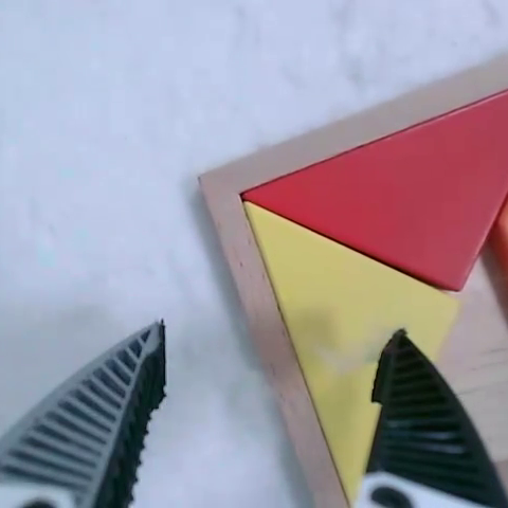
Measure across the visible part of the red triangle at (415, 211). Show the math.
True size: about 4.6 cm
Opposite edges: (386, 138), (446, 289)
Size in pixels = sqrt((446 - 386)^2 + (289 - 138)^2) = 162 px
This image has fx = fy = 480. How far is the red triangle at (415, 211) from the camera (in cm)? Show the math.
Depth = focal length * true size / size in pixels = 480 * 4.6 / 162 = 13.6 cm
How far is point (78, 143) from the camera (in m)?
0.156
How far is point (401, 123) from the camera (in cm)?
13.6
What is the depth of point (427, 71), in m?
0.143
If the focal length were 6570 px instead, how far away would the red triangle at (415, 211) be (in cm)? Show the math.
Depth = focal length * true size / size in pixels = 6570 * 4.6 / 162 = 186.6 cm
